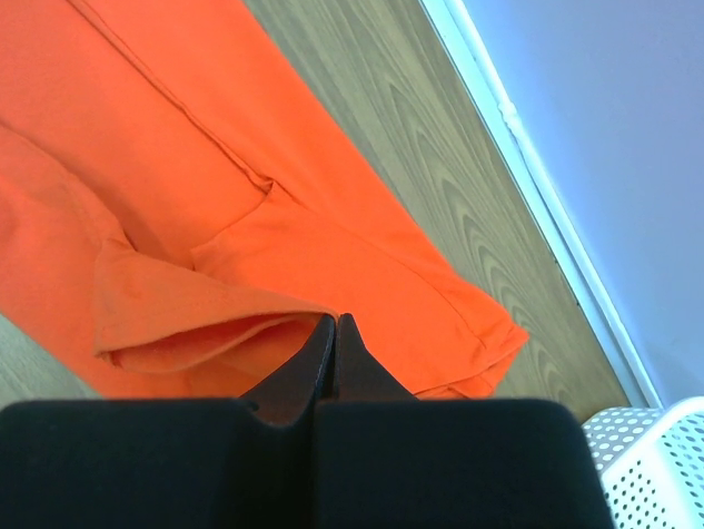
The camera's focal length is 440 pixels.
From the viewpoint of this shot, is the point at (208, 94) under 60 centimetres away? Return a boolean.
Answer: True
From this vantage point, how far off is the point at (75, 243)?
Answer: 27.6 centimetres
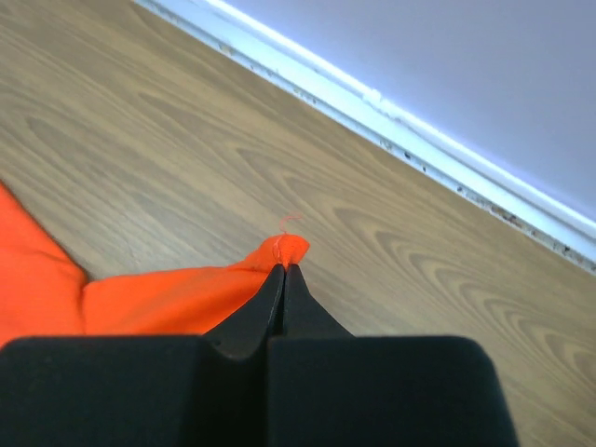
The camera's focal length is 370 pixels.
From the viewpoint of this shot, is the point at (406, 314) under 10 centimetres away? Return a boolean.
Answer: False
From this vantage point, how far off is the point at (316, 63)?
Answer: 31.5 centimetres
